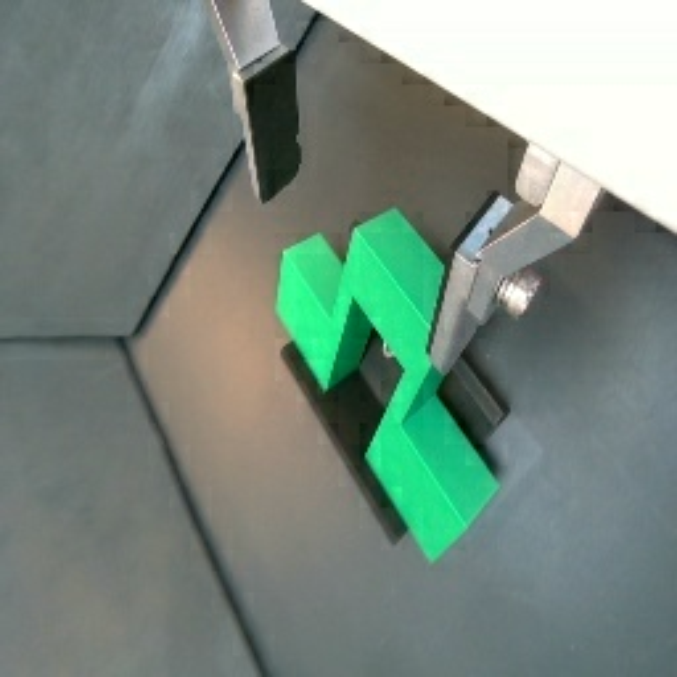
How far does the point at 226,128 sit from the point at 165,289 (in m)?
0.128

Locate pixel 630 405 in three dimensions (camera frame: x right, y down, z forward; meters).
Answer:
(0.163, 0.028, 0.223)

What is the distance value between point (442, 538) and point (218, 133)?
29.3 centimetres

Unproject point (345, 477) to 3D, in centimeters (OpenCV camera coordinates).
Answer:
(1.0, 7.5, 29.6)

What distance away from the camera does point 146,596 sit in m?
0.318

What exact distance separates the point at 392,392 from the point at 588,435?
0.115m

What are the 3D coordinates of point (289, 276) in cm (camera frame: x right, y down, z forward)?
(-2.7, -3.0, 26.6)

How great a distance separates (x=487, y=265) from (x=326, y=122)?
25.5 cm

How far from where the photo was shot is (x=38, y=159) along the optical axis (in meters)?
0.344

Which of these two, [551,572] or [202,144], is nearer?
[551,572]

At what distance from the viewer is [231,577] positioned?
0.335 metres

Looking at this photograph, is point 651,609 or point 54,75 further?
point 54,75

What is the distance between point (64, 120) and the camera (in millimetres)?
337

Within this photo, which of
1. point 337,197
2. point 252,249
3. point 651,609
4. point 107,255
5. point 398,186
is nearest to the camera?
point 651,609

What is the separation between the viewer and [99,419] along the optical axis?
0.374 metres

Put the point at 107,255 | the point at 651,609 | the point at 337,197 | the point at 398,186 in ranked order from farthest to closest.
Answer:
the point at 107,255
the point at 337,197
the point at 398,186
the point at 651,609

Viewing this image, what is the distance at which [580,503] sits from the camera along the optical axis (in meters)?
0.230

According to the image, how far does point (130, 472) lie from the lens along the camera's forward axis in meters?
0.358

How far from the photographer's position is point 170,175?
35.8 centimetres

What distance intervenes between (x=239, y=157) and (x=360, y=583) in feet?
0.911

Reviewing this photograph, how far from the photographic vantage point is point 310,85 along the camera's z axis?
33.4 centimetres

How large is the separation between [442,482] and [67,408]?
1.117 feet

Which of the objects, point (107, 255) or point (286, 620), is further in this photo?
point (107, 255)
